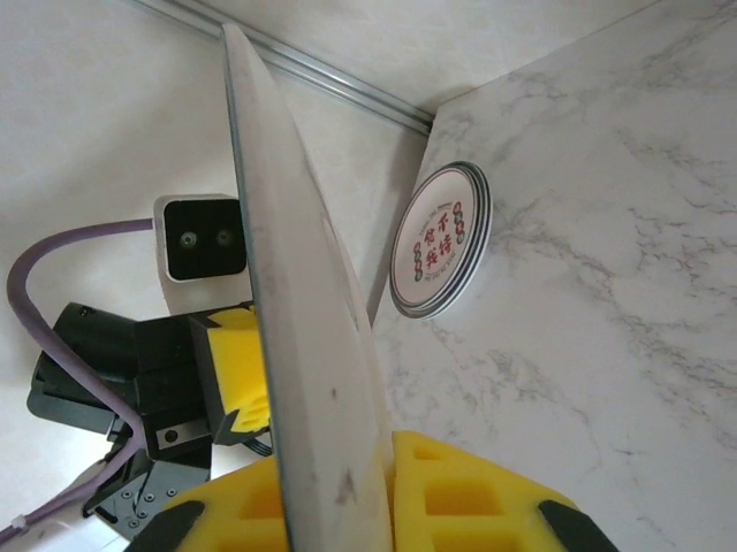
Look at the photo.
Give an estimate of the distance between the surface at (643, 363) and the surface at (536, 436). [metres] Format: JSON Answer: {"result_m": 0.108}
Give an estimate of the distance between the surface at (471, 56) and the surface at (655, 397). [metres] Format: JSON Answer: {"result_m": 0.433}
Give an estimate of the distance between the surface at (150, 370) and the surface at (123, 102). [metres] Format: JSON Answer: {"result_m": 0.545}
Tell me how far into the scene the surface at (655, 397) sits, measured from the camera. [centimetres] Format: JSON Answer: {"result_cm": 29.3}
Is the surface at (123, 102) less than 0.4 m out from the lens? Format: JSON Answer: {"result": false}
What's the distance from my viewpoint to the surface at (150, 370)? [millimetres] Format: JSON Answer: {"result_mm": 212}
